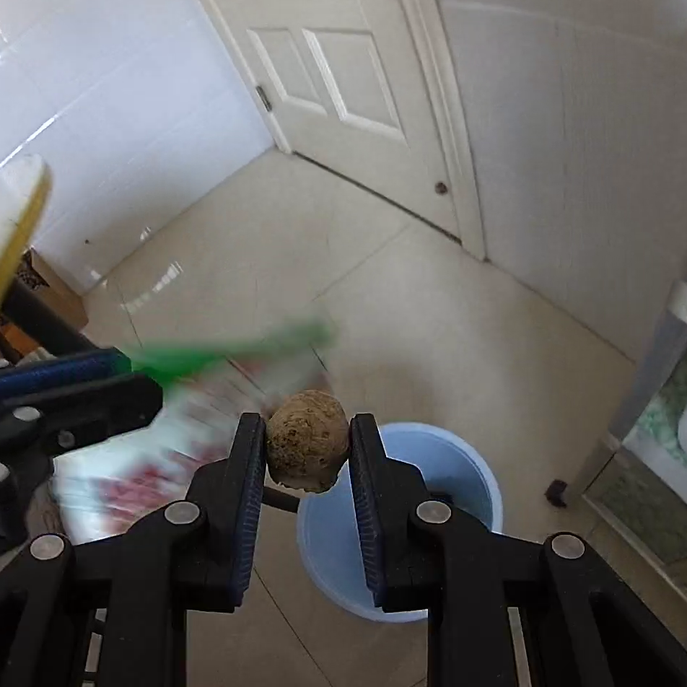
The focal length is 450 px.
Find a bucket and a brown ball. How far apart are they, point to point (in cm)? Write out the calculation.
Bucket: at (333, 576), depth ≈ 49.0 cm
Brown ball: at (308, 443), depth ≈ 10.5 cm
Offset in the image plane ≈ 29.2 cm
Depth offset = 49.0 - 10.5 = 38.5 cm
Straight-line distance = sqrt(offset in the image plane^2 + depth offset^2) = sqrt(29.2^2 + 38.5^2) = 48.3 cm
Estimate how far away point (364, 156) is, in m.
1.131
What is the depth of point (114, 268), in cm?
154.5
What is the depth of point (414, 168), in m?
0.957
